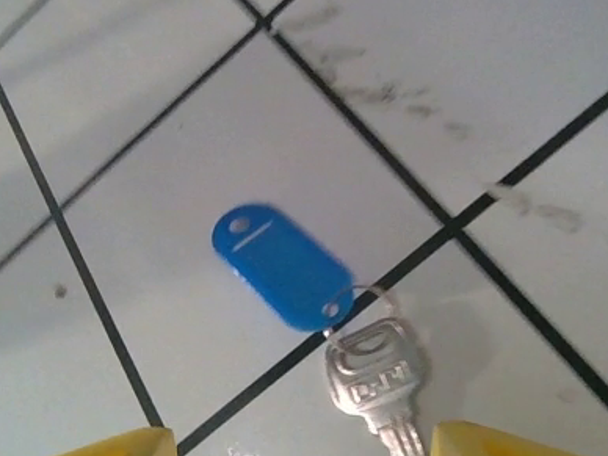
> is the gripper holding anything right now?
no, nothing
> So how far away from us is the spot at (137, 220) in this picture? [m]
about 0.205 m
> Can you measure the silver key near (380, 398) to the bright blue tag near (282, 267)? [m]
about 0.044 m
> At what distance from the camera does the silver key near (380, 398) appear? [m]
about 0.153 m
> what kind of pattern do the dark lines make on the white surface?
a grid of tiles
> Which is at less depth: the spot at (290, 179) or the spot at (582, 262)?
the spot at (582, 262)
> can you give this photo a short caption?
key with a blue tag on a tiled floor
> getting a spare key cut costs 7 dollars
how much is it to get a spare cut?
7 dollars
